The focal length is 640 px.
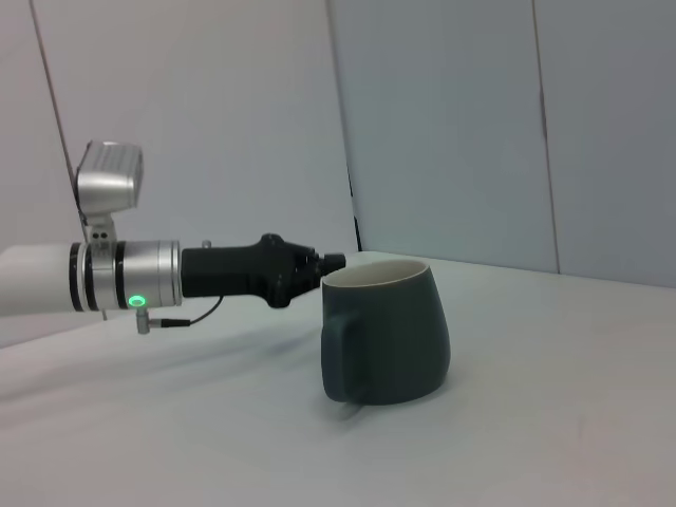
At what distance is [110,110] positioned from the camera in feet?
2.642

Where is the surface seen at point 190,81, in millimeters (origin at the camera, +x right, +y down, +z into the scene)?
(-206, -231, 859)

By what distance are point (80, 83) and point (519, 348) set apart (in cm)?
60.1

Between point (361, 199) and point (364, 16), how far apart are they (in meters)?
0.269

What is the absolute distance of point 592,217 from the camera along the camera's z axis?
2.194 feet

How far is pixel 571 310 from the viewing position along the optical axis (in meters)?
0.600

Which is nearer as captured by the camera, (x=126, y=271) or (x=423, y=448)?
(x=423, y=448)

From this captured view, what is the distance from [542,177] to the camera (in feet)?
2.324

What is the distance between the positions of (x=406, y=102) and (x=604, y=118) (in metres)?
0.300

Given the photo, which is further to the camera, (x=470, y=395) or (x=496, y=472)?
(x=470, y=395)

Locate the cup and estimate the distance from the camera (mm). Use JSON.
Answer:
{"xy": [386, 331], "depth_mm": 446}

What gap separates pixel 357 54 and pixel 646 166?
466mm

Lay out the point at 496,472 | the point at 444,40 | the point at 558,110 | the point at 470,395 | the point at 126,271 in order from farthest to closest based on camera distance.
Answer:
1. the point at 444,40
2. the point at 558,110
3. the point at 126,271
4. the point at 470,395
5. the point at 496,472

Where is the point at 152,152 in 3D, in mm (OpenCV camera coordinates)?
(-251, -134, 839)

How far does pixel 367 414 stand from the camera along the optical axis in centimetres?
44.0

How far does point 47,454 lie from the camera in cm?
45.3

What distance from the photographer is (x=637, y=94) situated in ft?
1.957

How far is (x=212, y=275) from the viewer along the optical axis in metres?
0.537
